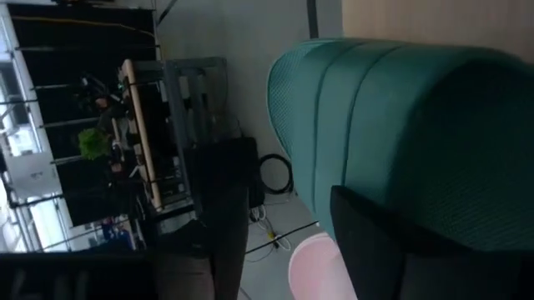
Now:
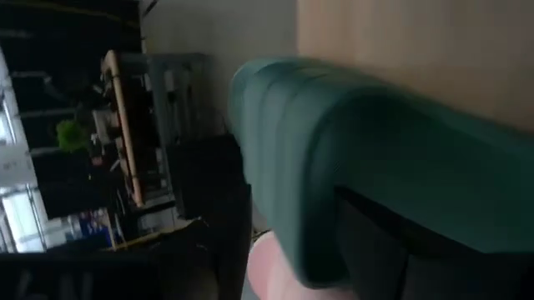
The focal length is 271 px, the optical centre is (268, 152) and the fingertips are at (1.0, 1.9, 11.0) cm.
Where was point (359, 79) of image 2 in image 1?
[446, 46]
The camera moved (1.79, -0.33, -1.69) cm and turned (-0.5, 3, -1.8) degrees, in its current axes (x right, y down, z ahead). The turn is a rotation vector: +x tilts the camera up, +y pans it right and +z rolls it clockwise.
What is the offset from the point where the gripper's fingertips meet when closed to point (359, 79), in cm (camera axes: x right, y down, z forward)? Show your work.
In image 1: (446, 46)
Lens distortion: small
Corrected for the turn = (446, 46) rotated by (0.5, -3, 1.8) degrees = (430, 52)
Parallax in x = 430 - 359 = 71 px
Pixels from centre = 430 - 268 = 162 px
Depth = (focal length × move right - pixels from centre × move ahead) / parallax = (271 × 1.79 - 162 × (-1.69)) / 71 = (485.09 - (-273.78)) / 71 = 758.87 / 71 = 10.7 cm
Right of the camera = (x - centre x) × depth / focal length = (359 - 268) × 10.7 / 271 = 3.6 cm
Down from the camera = (y - centre y) × depth / focal length = (79 - 152) × 10.7 / 271 = -2.9 cm
Offset = (right, down, depth) - fingertips = (3.6, -2.9, 10.7) - (1.0, 1.9, 11.0) = (2.6, -4.8, -0.3) cm
Would closing now pinch that exact spot? no
